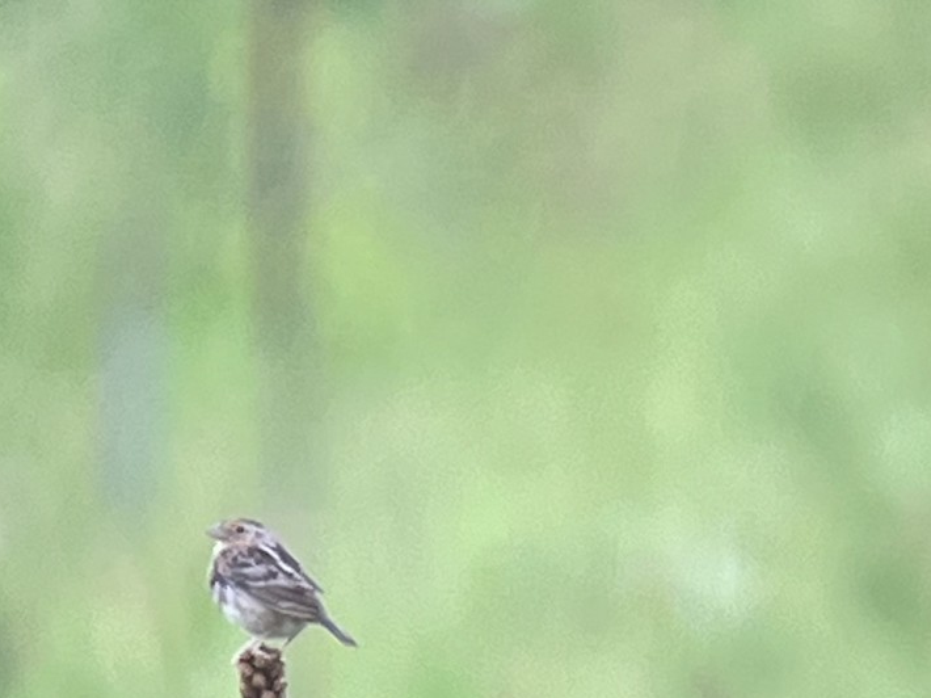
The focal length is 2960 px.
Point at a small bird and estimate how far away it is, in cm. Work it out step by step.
Pixel: (264, 584)
Opposite edges: (207, 529), (356, 646)
Apparent span = √((356 − 207)² + (646 − 529)²) = 189 px
Actual span ≈ 11.0 cm
Distance = focal length × actual span / apparent span = 2960 × 11.0 / 189 = 172.3 cm
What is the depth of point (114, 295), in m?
1.774
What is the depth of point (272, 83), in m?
1.778
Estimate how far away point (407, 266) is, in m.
1.771
